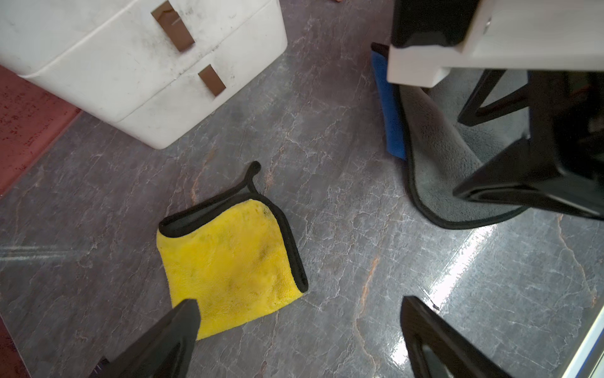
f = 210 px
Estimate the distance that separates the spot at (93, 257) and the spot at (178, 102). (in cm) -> ~24.6 cm
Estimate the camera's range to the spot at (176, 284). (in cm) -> ~25.2 cm
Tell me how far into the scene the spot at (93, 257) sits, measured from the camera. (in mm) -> ~307 mm
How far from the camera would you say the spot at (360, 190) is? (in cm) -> ~27.5 cm
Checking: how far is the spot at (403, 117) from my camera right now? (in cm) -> ~27.7 cm
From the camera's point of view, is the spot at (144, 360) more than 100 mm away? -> no
